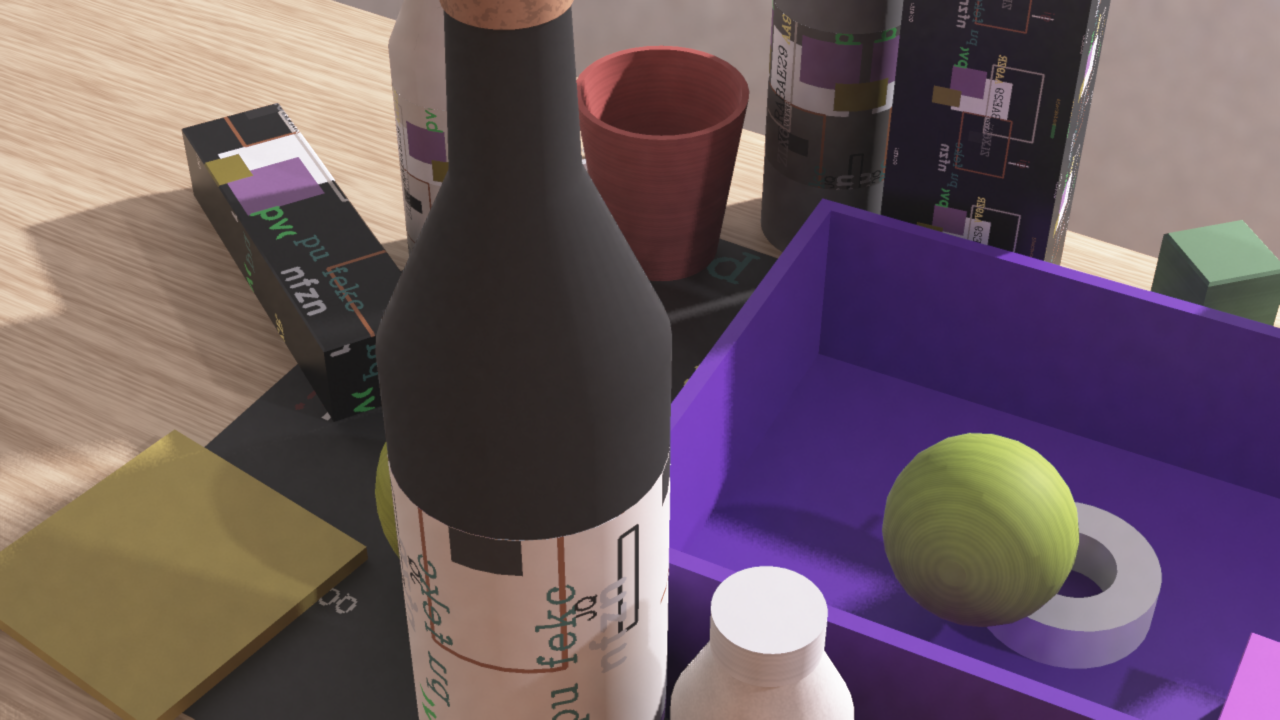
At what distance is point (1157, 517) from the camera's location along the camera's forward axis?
675mm

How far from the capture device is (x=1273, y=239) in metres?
1.15

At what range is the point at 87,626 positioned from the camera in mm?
629

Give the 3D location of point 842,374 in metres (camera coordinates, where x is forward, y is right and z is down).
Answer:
(0.737, 0.082, 0.006)

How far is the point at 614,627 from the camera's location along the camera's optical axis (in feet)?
1.62

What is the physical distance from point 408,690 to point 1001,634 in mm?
204

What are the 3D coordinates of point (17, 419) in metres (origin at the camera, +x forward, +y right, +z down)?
(0.720, -0.246, 0.023)

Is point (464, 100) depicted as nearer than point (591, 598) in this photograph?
Yes

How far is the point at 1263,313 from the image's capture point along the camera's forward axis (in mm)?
748

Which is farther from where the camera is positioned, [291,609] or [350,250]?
[350,250]

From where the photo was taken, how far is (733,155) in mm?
759

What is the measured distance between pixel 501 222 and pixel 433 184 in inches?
12.82

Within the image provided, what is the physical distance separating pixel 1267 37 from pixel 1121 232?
174mm

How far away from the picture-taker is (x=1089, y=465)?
0.70 metres

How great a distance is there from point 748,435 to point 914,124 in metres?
0.13

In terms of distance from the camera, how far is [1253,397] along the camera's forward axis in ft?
2.17

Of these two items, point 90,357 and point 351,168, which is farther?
point 351,168
